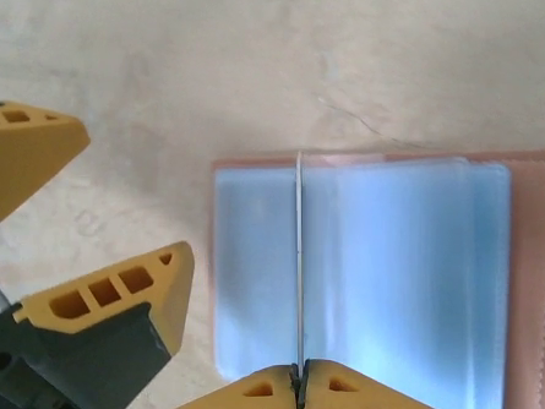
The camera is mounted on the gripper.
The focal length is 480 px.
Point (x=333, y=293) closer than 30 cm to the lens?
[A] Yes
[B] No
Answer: [A]
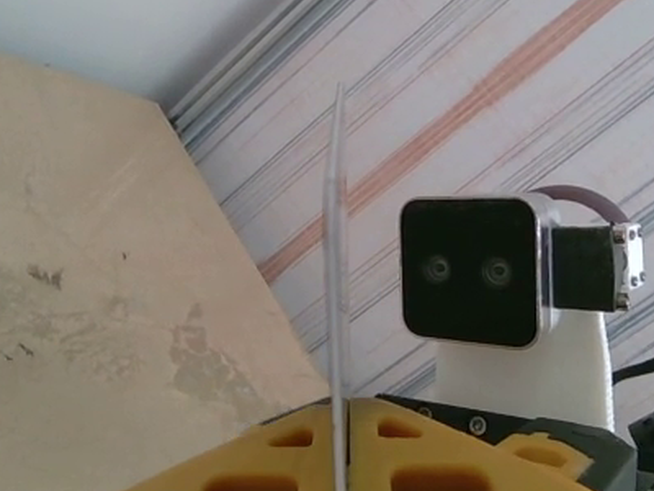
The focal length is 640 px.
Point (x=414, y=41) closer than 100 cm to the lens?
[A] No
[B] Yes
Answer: [B]
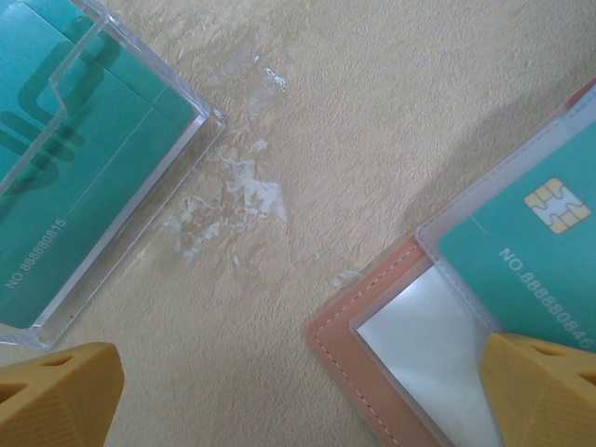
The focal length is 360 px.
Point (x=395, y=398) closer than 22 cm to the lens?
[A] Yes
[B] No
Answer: [A]
